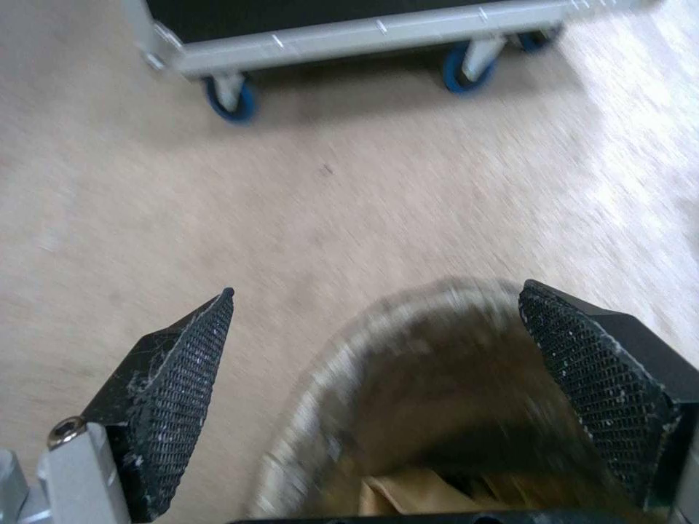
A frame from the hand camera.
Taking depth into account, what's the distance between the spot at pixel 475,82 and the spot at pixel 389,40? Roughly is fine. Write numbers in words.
two hundred thirty-three millimetres
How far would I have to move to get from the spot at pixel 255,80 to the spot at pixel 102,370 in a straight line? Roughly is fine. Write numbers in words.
four hundred seventy-four millimetres
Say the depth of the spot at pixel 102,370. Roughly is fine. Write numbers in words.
four hundred seventy-three millimetres
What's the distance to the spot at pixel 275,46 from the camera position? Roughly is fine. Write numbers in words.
five hundred seven millimetres
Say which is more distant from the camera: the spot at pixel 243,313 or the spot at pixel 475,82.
the spot at pixel 475,82
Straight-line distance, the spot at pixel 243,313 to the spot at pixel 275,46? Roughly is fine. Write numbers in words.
two hundred ninety millimetres
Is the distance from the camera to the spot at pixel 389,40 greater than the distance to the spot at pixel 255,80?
no
